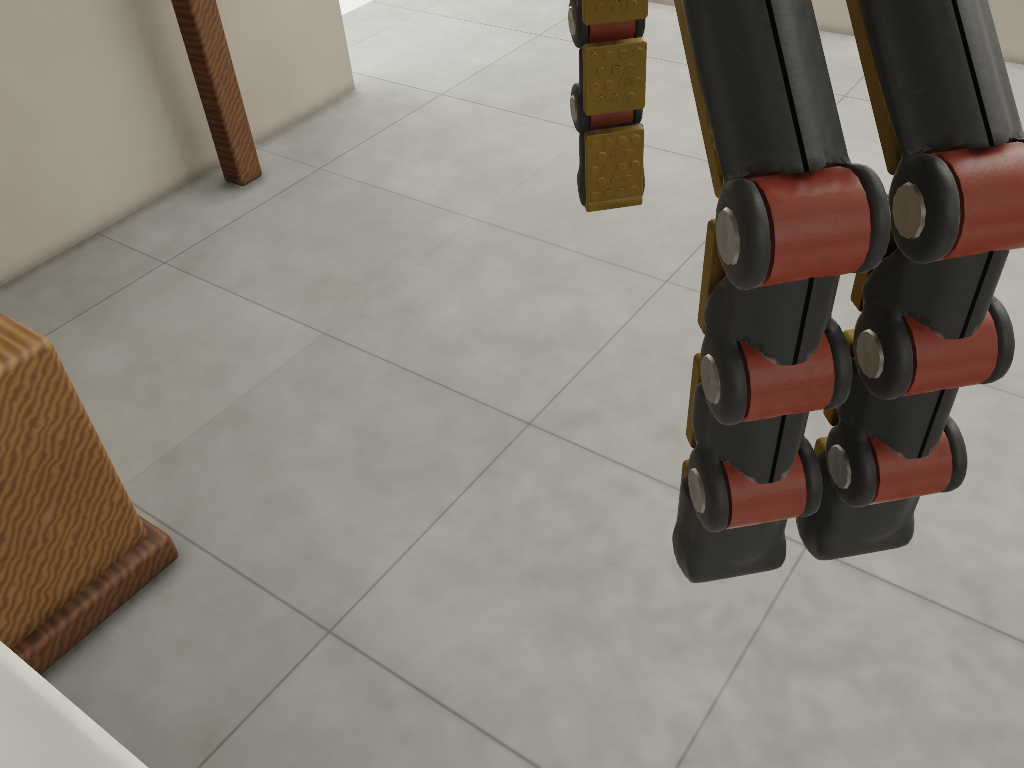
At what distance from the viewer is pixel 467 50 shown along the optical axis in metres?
3.192

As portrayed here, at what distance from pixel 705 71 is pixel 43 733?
556 millimetres

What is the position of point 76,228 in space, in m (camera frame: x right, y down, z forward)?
(-1.116, -0.398, 2.367)

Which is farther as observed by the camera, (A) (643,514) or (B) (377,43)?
(B) (377,43)

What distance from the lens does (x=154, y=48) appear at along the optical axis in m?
2.372

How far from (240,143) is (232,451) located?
108.0 cm

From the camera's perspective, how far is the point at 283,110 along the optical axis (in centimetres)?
279.1

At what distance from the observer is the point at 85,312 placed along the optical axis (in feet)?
7.042

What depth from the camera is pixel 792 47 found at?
0.125 m

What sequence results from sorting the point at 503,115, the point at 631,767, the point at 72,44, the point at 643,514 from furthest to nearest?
the point at 503,115 > the point at 72,44 > the point at 643,514 > the point at 631,767

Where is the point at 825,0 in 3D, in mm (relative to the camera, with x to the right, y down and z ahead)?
(1037, -1269, 3057)

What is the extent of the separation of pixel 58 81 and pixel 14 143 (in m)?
0.182

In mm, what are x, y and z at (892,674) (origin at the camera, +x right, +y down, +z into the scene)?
(547, 418, 1329)

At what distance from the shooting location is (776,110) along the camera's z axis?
4.85 inches

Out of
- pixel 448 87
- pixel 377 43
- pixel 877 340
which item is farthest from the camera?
pixel 377 43

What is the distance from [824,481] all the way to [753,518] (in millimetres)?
23

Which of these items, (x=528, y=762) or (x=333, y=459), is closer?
(x=528, y=762)

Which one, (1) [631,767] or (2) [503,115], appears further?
(2) [503,115]

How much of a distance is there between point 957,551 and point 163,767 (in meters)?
1.247

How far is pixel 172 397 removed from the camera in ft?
6.221

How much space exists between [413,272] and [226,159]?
0.726 m

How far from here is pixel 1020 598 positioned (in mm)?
1410

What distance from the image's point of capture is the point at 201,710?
1356mm
